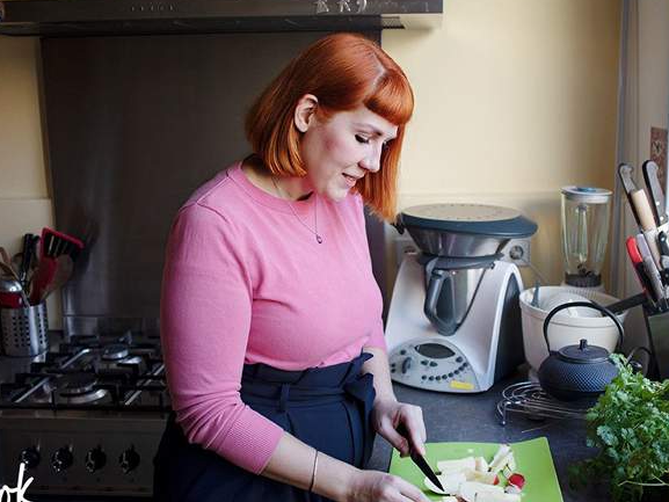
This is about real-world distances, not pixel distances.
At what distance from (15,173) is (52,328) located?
420 millimetres

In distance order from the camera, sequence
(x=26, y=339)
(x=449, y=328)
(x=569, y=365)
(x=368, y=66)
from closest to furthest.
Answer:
(x=368, y=66) < (x=569, y=365) < (x=449, y=328) < (x=26, y=339)

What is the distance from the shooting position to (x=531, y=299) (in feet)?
6.40

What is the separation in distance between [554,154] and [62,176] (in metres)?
1.25

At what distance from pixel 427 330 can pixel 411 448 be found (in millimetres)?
509

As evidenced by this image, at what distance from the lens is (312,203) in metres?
1.50

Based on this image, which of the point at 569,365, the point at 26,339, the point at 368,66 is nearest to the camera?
the point at 368,66

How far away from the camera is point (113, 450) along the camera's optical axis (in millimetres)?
1917

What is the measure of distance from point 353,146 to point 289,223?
0.52 ft

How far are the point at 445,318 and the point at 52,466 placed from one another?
880mm

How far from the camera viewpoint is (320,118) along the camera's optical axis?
1391 millimetres

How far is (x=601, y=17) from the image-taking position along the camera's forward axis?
2157 mm

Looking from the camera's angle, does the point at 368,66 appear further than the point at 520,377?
No

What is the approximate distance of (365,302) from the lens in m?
1.54

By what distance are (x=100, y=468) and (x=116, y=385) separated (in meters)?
0.18

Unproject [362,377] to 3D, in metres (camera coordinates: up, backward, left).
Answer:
(-0.22, -1.59, -0.05)

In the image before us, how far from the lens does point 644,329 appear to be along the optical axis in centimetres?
195

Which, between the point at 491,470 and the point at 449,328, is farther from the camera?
the point at 449,328

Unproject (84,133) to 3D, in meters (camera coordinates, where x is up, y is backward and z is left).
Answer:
(0.30, -2.37, 0.63)

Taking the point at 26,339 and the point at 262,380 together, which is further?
the point at 26,339

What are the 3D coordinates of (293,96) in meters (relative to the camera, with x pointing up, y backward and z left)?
(0.23, -1.39, 0.06)

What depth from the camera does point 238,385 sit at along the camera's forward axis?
1350mm

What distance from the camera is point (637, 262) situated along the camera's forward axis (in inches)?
64.0
